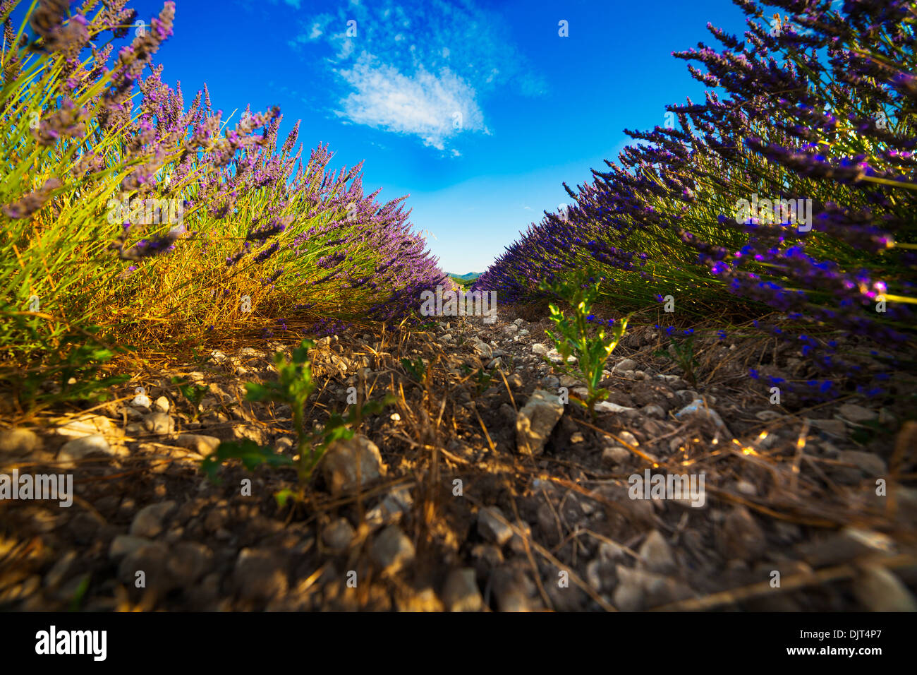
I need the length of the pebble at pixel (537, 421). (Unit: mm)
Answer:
55 mm.
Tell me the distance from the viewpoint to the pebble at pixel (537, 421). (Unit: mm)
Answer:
311 mm.
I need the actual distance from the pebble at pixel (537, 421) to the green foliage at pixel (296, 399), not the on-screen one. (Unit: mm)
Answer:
186 mm.
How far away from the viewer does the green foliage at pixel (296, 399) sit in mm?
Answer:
249 mm.
